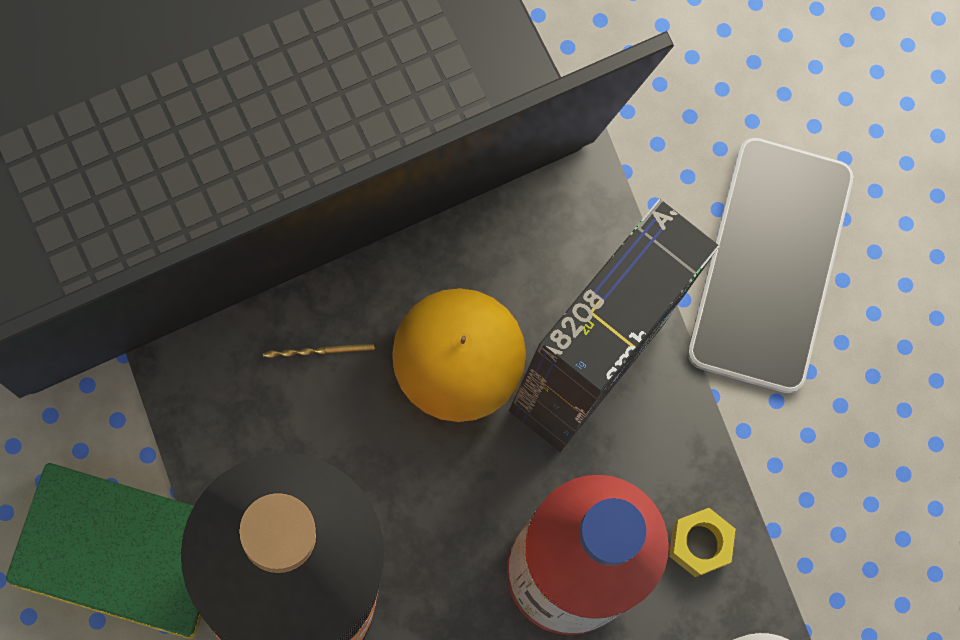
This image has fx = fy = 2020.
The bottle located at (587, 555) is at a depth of 952 mm.
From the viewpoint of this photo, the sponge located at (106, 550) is 1077 mm away.
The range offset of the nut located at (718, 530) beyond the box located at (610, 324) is 148 mm.
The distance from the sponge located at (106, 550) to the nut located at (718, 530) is 333 mm.
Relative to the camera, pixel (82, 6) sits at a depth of 1159 mm.
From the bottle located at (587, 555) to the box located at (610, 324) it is 110 mm.
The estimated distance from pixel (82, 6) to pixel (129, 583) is 334 mm.
